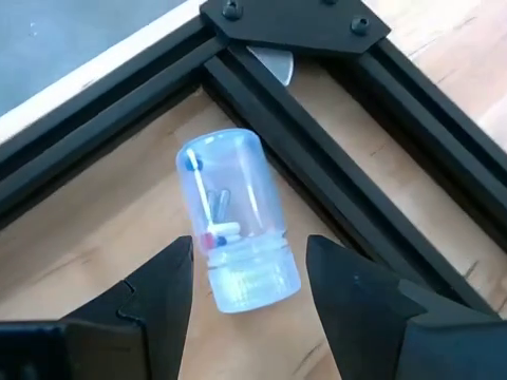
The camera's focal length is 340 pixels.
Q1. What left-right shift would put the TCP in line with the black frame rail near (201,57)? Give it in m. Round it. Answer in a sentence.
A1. Taken left-right from the claw, the black frame rail near (201,57) is located 0.02m to the left.

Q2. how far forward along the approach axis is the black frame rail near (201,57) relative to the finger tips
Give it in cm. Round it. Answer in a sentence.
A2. Along where the gripper points, the separation between its tips and the black frame rail near (201,57) is 6cm.

